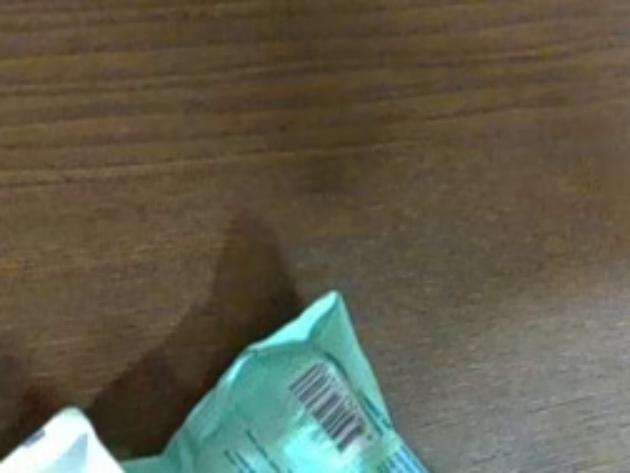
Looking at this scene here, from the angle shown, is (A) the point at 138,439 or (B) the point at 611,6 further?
(B) the point at 611,6

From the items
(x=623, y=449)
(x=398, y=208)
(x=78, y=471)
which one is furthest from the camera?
(x=623, y=449)

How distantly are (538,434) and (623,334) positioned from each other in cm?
4.3

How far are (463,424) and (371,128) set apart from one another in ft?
0.32

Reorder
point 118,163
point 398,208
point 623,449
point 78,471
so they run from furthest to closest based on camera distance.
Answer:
point 623,449
point 398,208
point 118,163
point 78,471

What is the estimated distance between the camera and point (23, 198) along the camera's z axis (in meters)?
0.22

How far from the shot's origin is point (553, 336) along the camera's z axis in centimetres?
26.8

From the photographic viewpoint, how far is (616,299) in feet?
0.89

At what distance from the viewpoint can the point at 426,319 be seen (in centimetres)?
25.6

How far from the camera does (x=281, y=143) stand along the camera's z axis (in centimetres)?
23.9

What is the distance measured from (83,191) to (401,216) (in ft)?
0.31

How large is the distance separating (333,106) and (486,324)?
83 millimetres

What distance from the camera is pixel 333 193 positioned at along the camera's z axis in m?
0.24

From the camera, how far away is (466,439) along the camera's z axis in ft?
0.86

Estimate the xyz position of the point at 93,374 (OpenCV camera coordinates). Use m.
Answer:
(-0.065, 0.040, 0.230)

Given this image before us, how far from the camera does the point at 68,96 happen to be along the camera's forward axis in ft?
0.73

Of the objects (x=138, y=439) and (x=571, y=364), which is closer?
(x=138, y=439)

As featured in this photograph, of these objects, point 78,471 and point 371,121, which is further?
point 371,121

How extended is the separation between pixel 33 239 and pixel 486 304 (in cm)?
13.9

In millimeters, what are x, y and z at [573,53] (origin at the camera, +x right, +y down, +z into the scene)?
(78, -55, 261)

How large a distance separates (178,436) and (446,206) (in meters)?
0.11

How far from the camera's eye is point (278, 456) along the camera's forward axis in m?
0.21

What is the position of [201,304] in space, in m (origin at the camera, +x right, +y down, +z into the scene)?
(-0.034, 0.020, 0.237)
